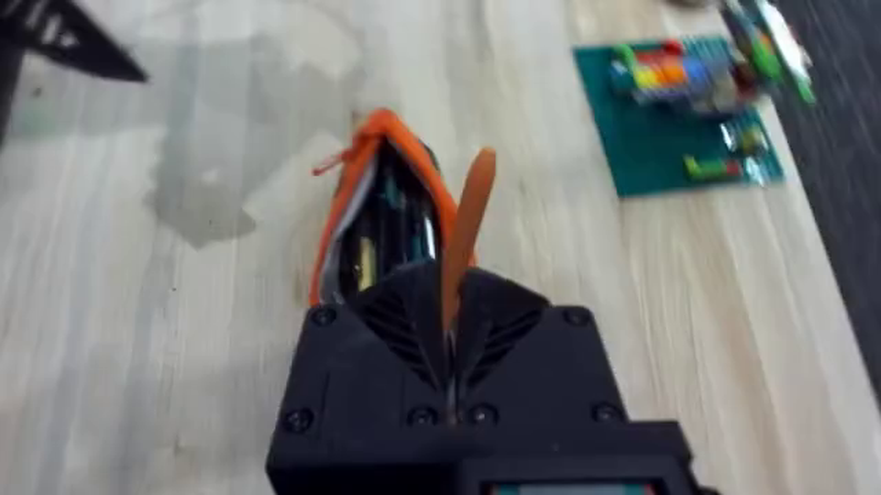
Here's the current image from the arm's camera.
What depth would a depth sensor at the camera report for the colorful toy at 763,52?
~380 mm.
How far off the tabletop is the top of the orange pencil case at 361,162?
~99 mm.
